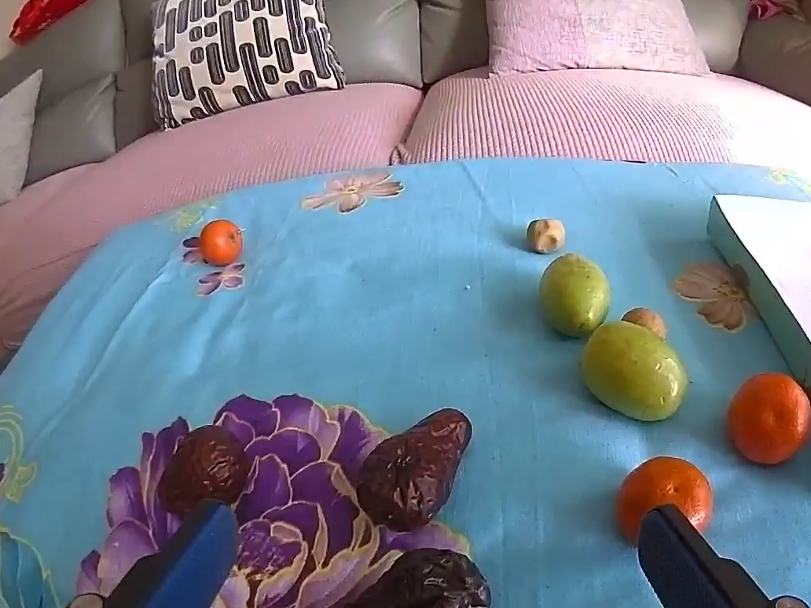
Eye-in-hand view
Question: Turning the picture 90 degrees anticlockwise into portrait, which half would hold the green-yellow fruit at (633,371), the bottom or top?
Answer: Top

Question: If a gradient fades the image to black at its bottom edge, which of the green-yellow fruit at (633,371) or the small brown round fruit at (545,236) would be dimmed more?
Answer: The green-yellow fruit

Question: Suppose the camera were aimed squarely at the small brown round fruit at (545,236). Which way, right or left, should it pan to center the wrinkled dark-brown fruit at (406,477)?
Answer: Left

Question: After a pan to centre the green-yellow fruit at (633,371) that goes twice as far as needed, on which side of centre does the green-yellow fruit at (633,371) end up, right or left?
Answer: Left

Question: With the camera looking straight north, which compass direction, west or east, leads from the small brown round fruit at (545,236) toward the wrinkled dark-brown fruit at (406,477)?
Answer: West

